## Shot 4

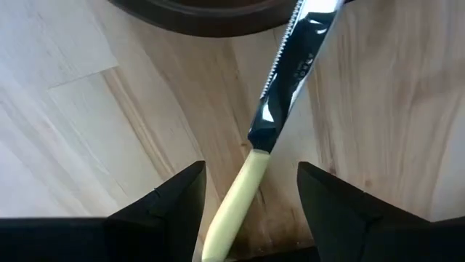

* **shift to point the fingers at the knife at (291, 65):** Right 1.4cm, up 4.8cm.
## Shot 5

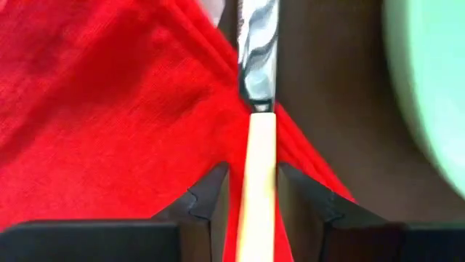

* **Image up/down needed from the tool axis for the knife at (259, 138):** Up.
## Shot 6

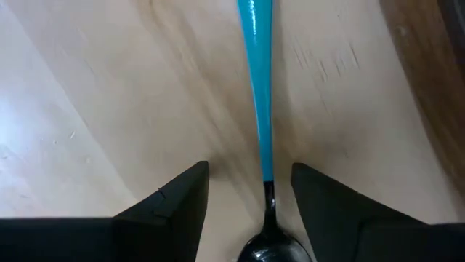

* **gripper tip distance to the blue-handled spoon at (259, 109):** 3.3cm.
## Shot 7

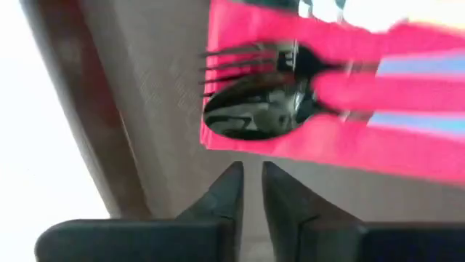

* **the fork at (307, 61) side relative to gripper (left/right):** Right.
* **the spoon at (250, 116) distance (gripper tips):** 2.9cm.
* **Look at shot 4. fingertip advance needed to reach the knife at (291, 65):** 0.7cm.
